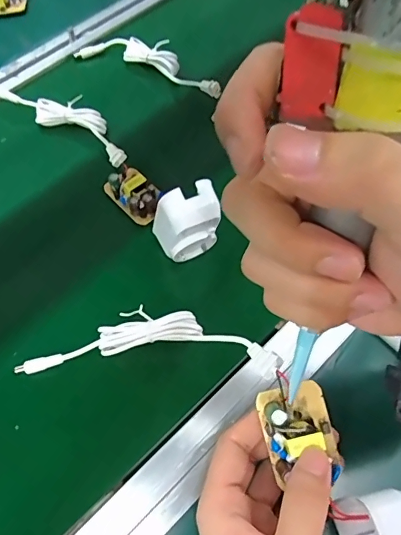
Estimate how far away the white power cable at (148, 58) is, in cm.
49.6
